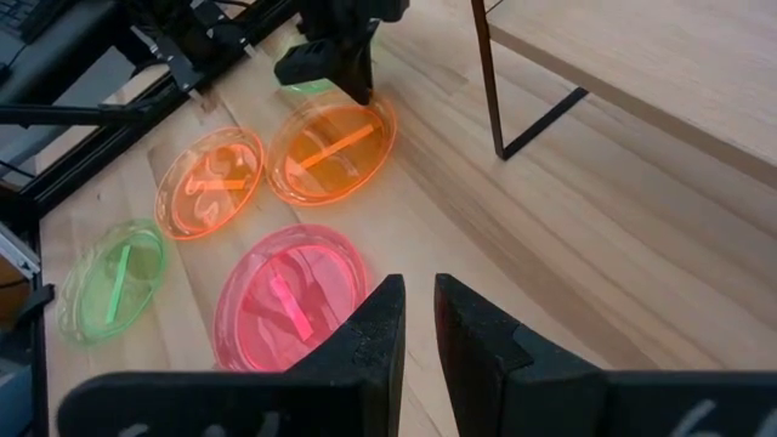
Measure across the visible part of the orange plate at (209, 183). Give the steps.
Actual size ≈ 16.0 cm
Edges: (163, 229), (255, 136)
Size in pixels = sqrt((255 - 163)^2 + (229 - 136)^2) = 131 px
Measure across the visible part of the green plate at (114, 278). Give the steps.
Actual size ≈ 15.6 cm
Edges: (67, 336), (158, 229)
Size in pixels = sqrt((158 - 67)^2 + (336 - 229)^2) = 140 px
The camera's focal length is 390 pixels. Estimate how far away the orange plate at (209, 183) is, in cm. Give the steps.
Depth = focal length * actual size / size in pixels = 390 * 16.0 / 131 = 47.6 cm
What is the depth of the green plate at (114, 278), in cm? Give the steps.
Depth = focal length * actual size / size in pixels = 390 * 15.6 / 140 = 43.5 cm
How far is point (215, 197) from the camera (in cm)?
47.0
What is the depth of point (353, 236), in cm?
37.5
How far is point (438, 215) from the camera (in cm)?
35.4
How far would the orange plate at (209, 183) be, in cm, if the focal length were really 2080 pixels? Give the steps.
Depth = focal length * actual size / size in pixels = 2080 * 16.0 / 131 = 254.0 cm
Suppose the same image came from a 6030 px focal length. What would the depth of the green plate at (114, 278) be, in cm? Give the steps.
Depth = focal length * actual size / size in pixels = 6030 * 15.6 / 140 = 671.9 cm
